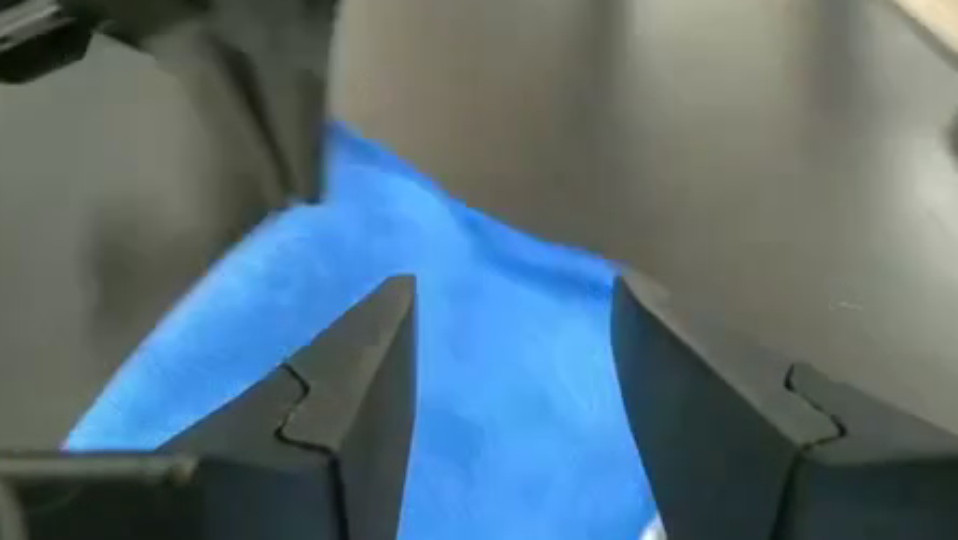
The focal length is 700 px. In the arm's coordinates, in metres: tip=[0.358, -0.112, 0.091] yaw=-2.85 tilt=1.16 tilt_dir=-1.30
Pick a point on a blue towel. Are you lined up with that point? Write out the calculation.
Blue towel: at (527, 493)
Going straight down, the gripper lands at: (486, 531)
Offset right in the image ≈ 0.011 m
Offset up in the image ≈ 0.010 m
Image right, in the arm's axes = (cos(yaw), sin(yaw)) = (cos(-2.85), sin(-2.85)) = (-0.958, -0.287)
Image up, in the arm's axes = (-sin(yaw), cos(yaw)) = (0.287, -0.958)
Move = offset right · image right + offset up · image up = 0.011 · (-0.958, -0.287) + 0.010 · (0.287, -0.958) = (-0.008, -0.013) m
Target = tip + move = (0.358, -0.112) + (-0.008, -0.013) = (0.350, -0.125) m
Length of the move = √((-0.008)² + (-0.013)²) = 0.015 m
Lined up (within 0.02 m)? 0.015 < 0.02, so yes
